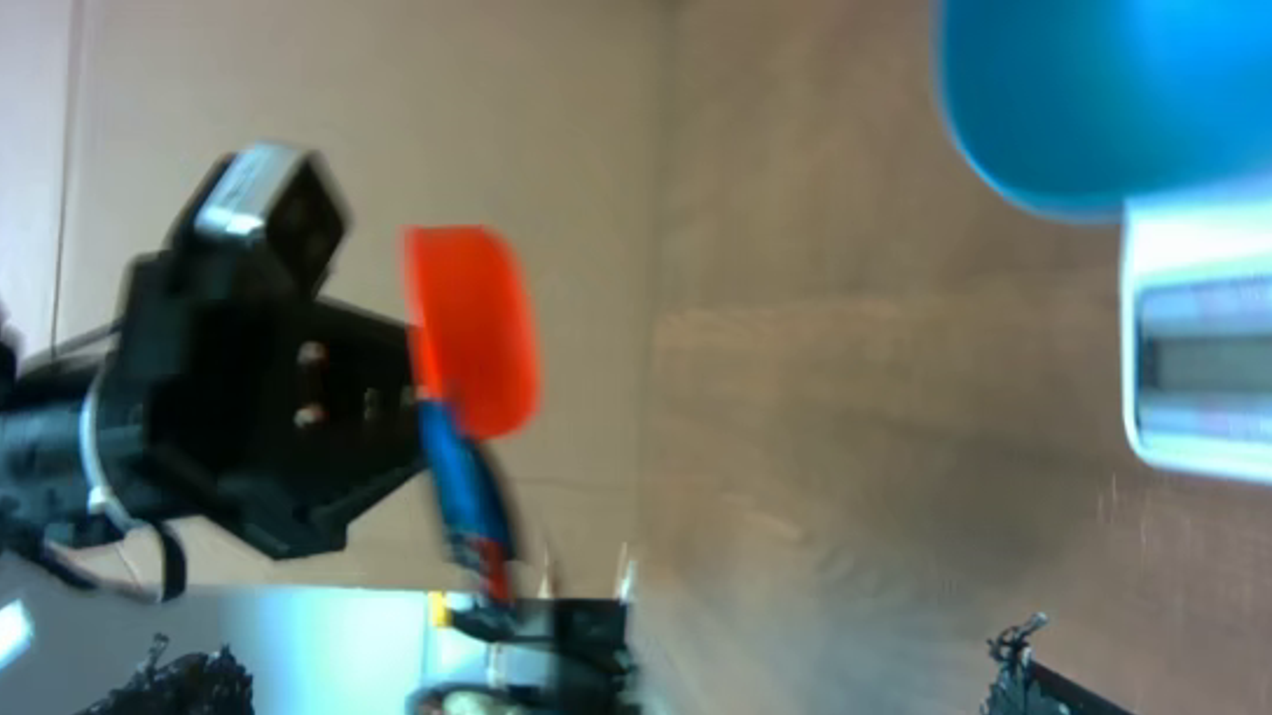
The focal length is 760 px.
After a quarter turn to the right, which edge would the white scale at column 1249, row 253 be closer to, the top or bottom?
Bottom
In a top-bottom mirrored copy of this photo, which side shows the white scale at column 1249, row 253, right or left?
Right
